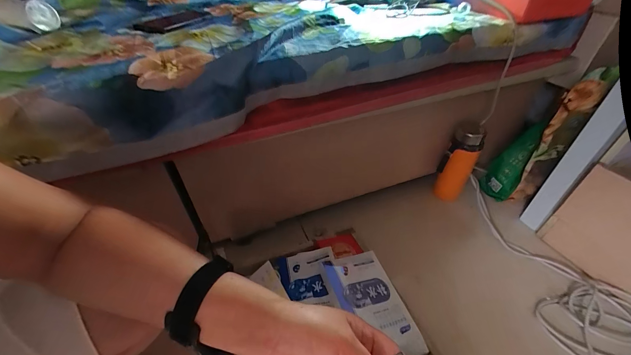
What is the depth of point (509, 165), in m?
0.731
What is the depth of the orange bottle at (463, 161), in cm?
75.5
